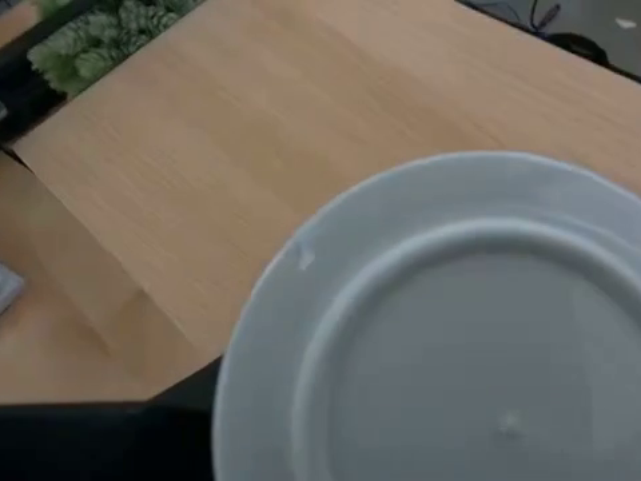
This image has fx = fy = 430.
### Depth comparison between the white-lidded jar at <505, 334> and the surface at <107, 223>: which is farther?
the surface at <107, 223>

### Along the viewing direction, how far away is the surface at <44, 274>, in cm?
37cm

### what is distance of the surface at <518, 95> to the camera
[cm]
18cm

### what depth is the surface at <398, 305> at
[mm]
70mm

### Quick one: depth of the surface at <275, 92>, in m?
0.20m

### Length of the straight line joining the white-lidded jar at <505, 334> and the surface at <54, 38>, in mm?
350mm

